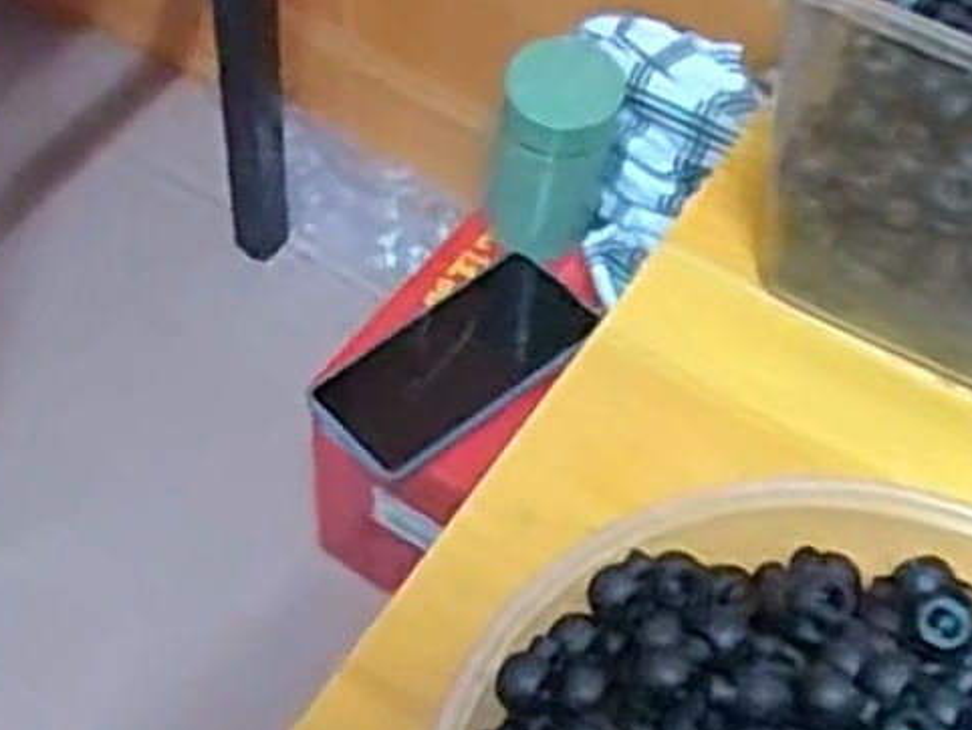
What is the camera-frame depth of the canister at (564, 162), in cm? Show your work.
Edge pixels: (575, 33), (532, 260)
Physical size across the view ≈ 13.2 cm
Size in the image = sqrt((575 - 532)^2 + (260 - 33)^2) = 231 px
Focal length ≈ 1570 px
Depth = focal length * physical size / size in the image = 1570 * 13.2 / 231 = 89.7 cm
